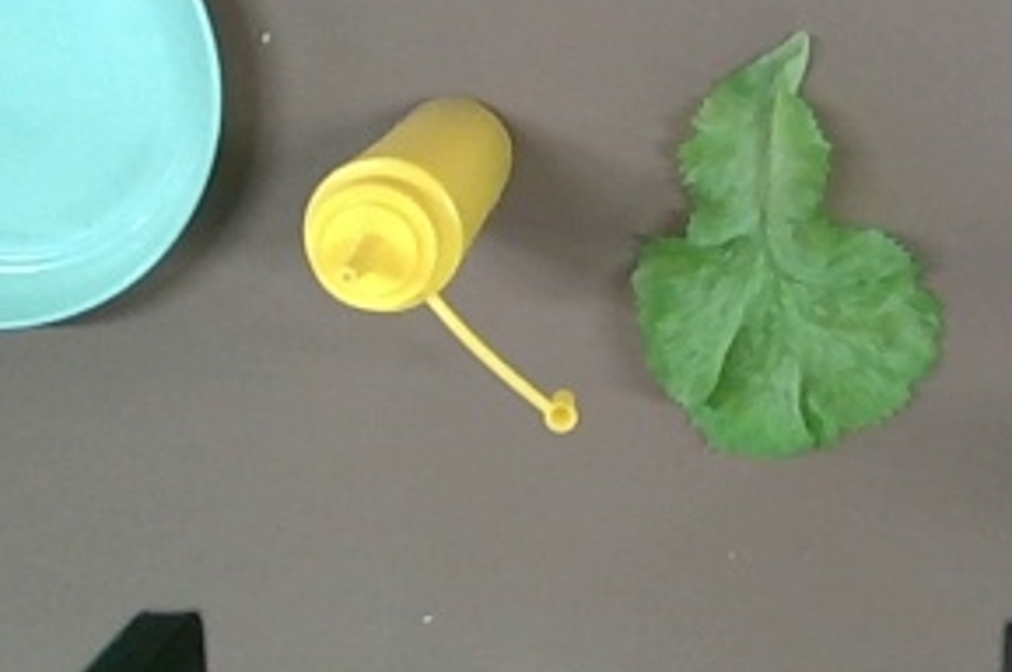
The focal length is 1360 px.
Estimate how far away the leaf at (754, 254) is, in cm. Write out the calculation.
True span ≈ 14.2 cm
Edges: (690, 124), (843, 435)
Span in the image = √((843 − 690)² + (435 − 124)²) = 347 px
Distance = focal length × true span ÷ span in the image = 1360 × 14.2 ÷ 347 = 55.7 cm
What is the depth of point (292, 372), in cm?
56.2
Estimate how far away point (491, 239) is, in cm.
54.9
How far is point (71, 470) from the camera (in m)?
0.572
